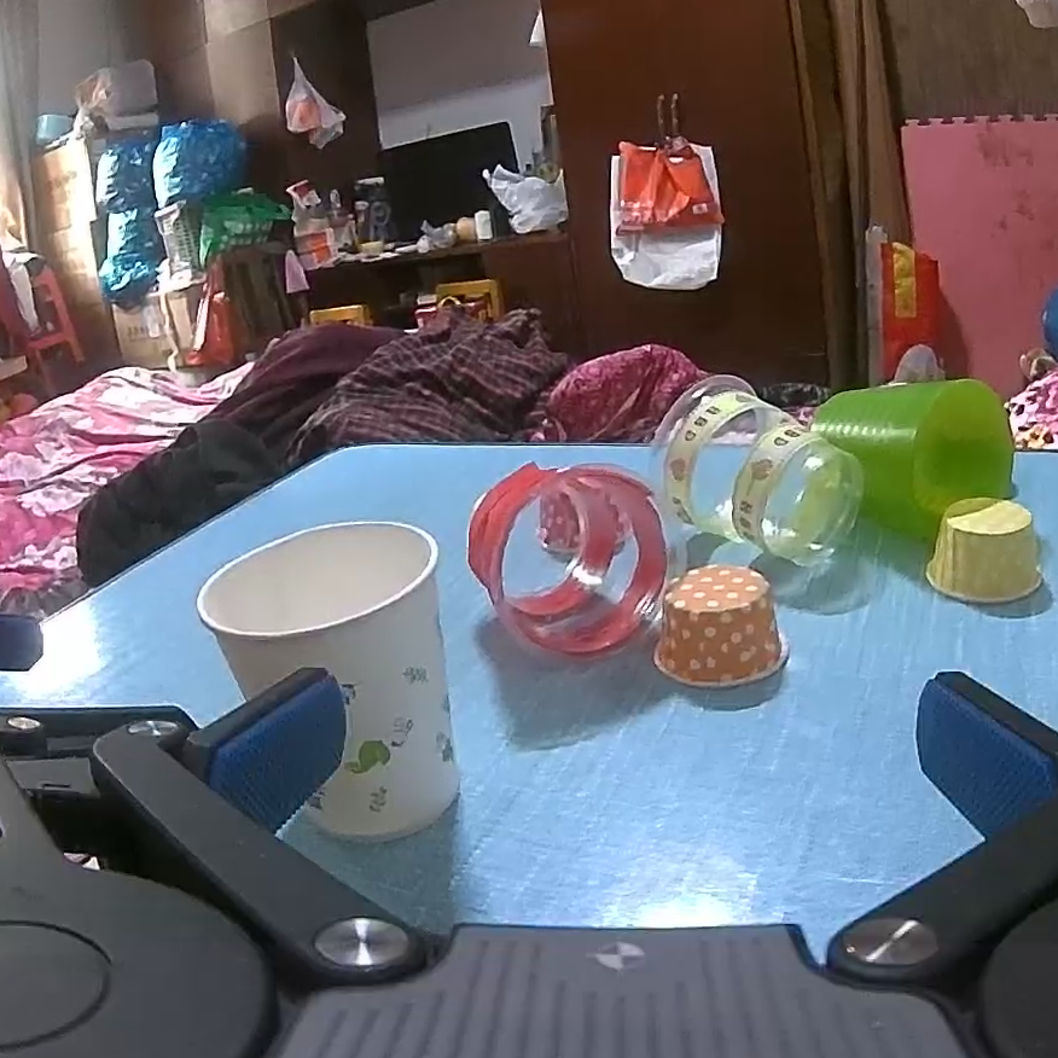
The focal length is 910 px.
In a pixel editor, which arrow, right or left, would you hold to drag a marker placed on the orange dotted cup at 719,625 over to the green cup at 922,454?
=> right
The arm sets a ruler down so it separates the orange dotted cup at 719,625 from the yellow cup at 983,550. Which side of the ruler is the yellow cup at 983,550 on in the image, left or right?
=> right
